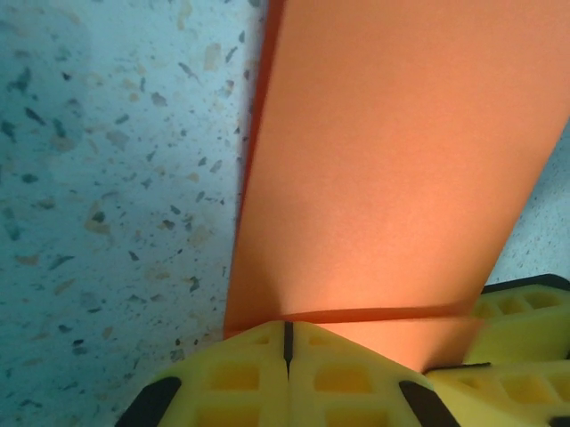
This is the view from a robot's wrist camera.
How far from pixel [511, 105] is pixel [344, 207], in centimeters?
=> Around 5.6 centimeters.
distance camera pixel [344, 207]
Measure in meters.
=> Around 0.093 meters.
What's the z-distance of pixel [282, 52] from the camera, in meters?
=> Around 0.072 meters.
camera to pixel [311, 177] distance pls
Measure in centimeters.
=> Around 8.5 centimeters.
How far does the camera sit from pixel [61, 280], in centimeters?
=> Around 6.0 centimeters.
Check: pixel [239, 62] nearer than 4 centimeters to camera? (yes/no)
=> No.
